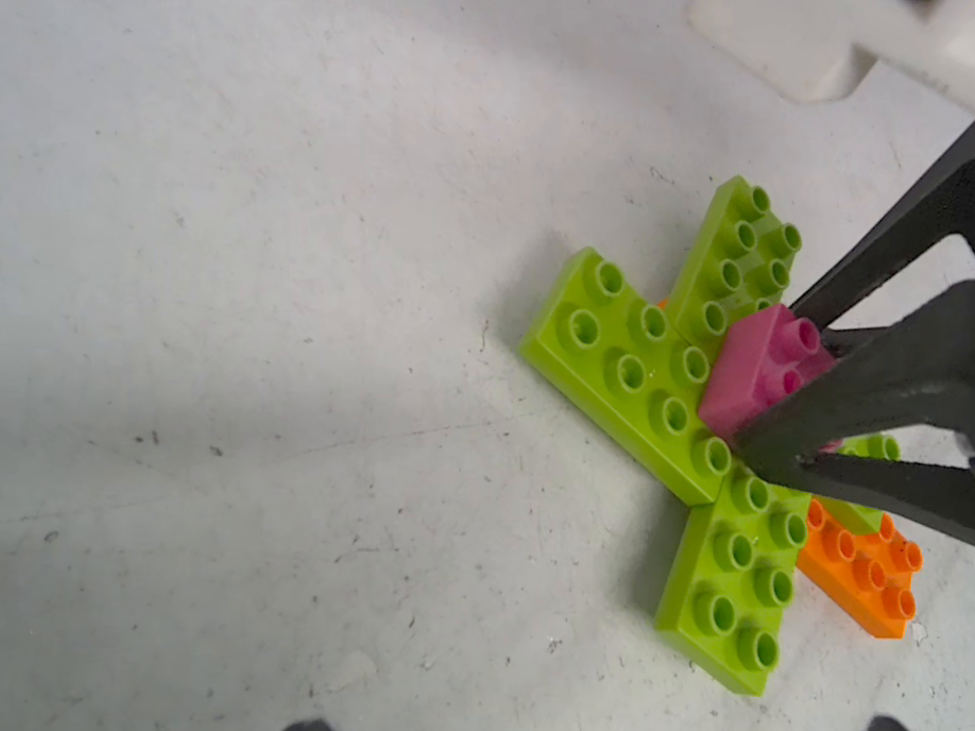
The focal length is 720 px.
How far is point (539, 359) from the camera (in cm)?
16.8
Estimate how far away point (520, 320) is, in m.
0.185
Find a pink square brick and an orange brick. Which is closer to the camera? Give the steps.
Pink square brick: pixel (755, 364), depth ≈ 18.2 cm
Orange brick: pixel (865, 575), depth ≈ 21.4 cm
Depths: 18.2 < 21.4
Answer: pink square brick
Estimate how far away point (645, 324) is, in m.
0.184
